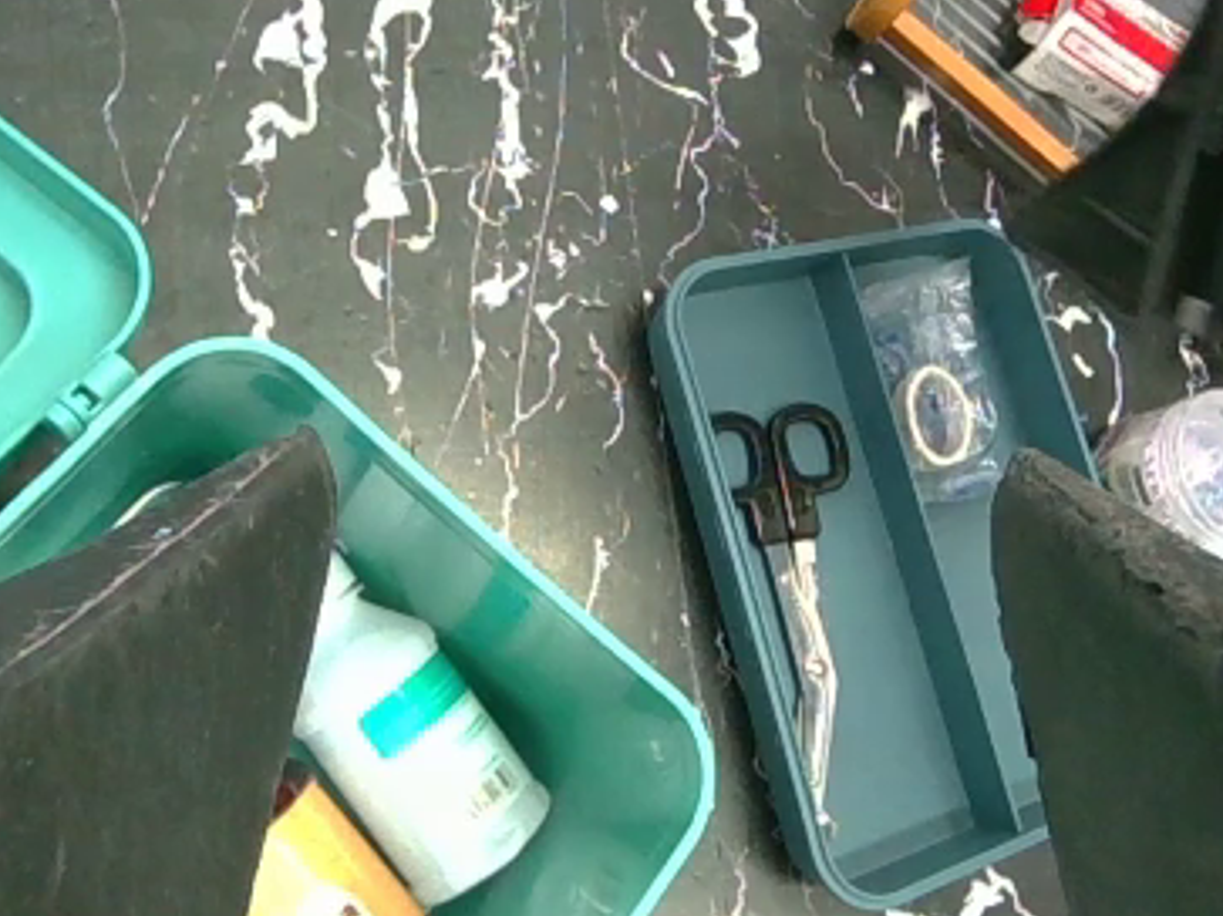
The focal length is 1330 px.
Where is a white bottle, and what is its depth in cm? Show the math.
Position in the image: (392, 718)
Edges: (332, 773), (461, 681)
Span in pixels = √((461 - 332)² + (773 - 681)²) = 158 px
Real span ≈ 4.0 cm
Distance from the camera = focal length · real span / span in pixels = 1330 · 4.0 / 158 = 33.7 cm
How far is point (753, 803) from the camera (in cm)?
42.8
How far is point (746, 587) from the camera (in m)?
0.42
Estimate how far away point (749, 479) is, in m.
0.46
